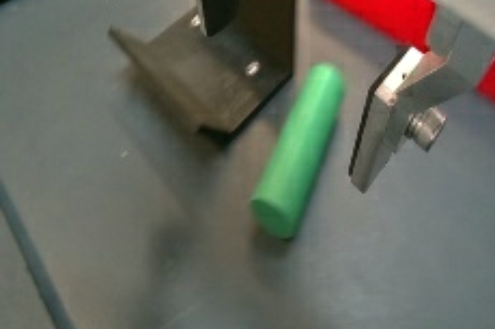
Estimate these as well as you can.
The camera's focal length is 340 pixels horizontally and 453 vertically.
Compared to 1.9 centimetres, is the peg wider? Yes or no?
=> Yes.
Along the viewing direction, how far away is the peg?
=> The camera is 22.4 centimetres from the peg.
